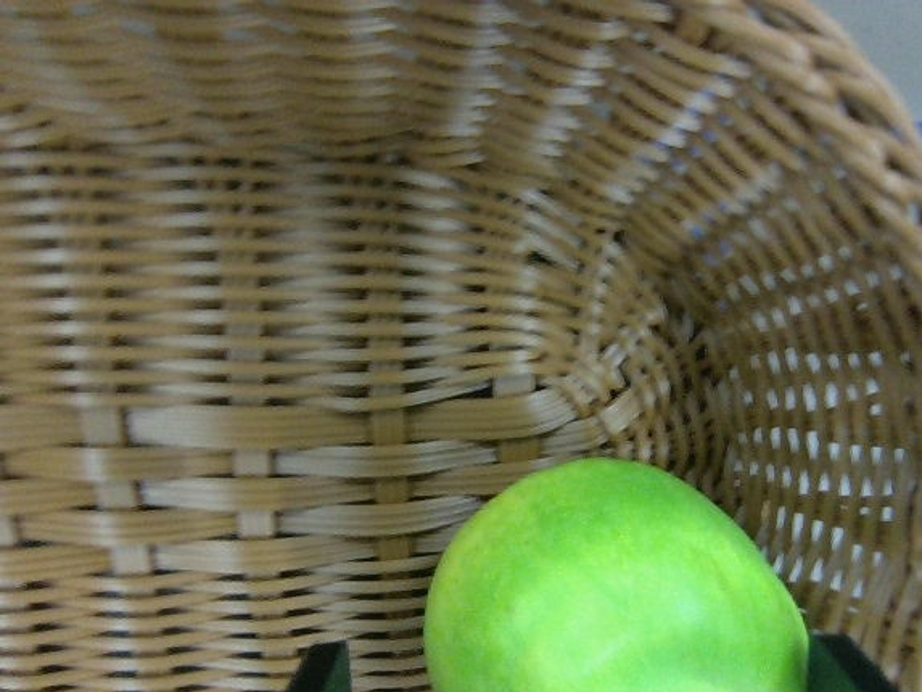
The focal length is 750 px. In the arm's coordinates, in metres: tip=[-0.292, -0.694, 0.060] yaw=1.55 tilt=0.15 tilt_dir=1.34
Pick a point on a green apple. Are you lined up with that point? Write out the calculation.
Green apple: at (613, 631)
Going straight down, the gripper lands at: (574, 657)
Offset right in the picture ≈ 0.005 m
Offset up in the picture ≈ 0.013 m
Picture right, in the arm's axes = (cos(yaw), sin(yaw)) = (cos(1.55), sin(1.55)) = (0.021, 1.000)
Picture up, in the arm's axes = (-sin(yaw), cos(yaw)) = (-1.000, 0.021)
Move = offset right * picture right + offset up * picture up = 0.005 * (0.021, 1.000) + 0.013 * (-1.000, 0.021) = (-0.013, 0.005) m
Goal = tip + move = (-0.292, -0.694) + (-0.013, 0.005) = (-0.305, -0.689) m
Length of the move = sqrt((-0.013)^2 + 0.005^2) = 0.014 m
Lined up (within 0.02 m)? 0.014 < 0.02, so yes
